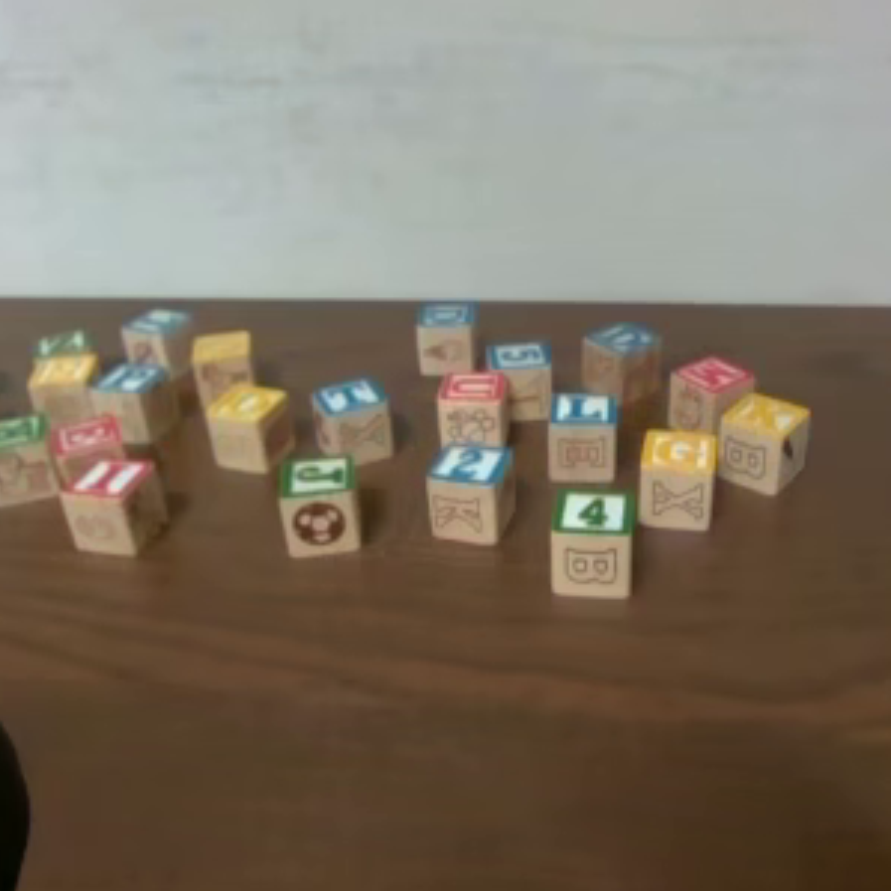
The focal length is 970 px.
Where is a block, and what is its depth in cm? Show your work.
Pixel: (764, 424)
Endpoints: (750, 486), (774, 400)
Size in the image = sqrt((774 - 750)**2 + (486 - 400)**2) = 89 px
True size ~ 4.0 cm
Depth = focal length * true size / size in the image = 970 * 4.0 / 89 = 43.6 cm
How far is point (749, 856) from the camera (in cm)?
27.6
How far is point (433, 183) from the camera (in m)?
0.60
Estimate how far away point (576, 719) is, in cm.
32.3
